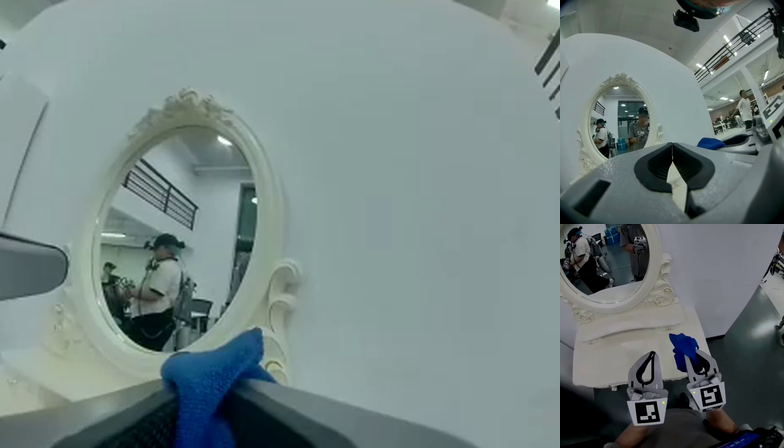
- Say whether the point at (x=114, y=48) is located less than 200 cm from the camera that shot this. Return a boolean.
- true
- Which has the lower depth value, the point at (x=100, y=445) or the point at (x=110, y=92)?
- the point at (x=100, y=445)
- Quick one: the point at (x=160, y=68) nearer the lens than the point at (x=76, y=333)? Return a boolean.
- false
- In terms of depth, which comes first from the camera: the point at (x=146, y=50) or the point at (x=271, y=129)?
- the point at (x=271, y=129)
